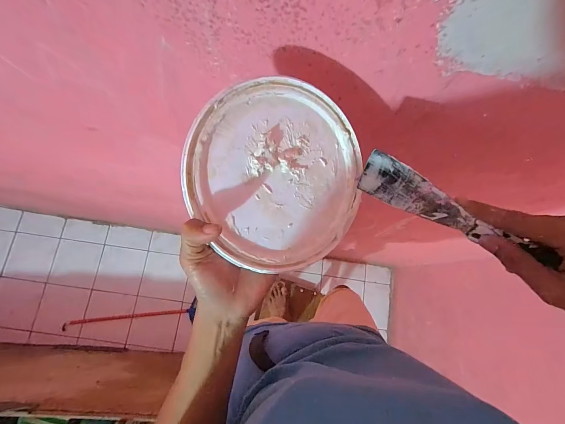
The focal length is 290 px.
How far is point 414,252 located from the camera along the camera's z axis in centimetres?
166.1

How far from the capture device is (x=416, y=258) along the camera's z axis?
1648mm

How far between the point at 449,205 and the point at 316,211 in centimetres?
12.1

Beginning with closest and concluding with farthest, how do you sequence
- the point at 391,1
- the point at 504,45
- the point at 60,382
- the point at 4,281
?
the point at 391,1 < the point at 504,45 < the point at 60,382 < the point at 4,281

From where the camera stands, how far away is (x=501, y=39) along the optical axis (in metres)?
0.264

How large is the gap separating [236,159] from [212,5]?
14.9 centimetres

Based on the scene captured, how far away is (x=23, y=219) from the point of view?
212.4 cm

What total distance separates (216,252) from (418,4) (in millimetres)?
267

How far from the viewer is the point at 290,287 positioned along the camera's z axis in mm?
1295

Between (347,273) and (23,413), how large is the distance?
1.856 meters

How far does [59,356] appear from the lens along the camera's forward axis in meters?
1.417

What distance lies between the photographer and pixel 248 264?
0.266 metres

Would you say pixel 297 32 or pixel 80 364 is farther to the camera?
pixel 80 364

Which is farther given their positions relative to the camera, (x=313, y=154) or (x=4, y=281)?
(x=4, y=281)

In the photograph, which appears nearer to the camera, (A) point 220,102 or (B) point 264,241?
(A) point 220,102

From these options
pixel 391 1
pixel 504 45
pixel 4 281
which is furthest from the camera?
pixel 4 281

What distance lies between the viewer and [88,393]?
1.420 meters

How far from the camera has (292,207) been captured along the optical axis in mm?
286

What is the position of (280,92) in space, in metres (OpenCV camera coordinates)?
(-0.002, -0.110, 0.267)

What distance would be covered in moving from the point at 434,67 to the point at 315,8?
139 mm

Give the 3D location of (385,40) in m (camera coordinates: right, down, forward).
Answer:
(0.098, -0.163, 0.277)

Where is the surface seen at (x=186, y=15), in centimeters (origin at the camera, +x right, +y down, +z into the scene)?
(-9.5, -19.4, 28.8)

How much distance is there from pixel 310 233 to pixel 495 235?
0.160m
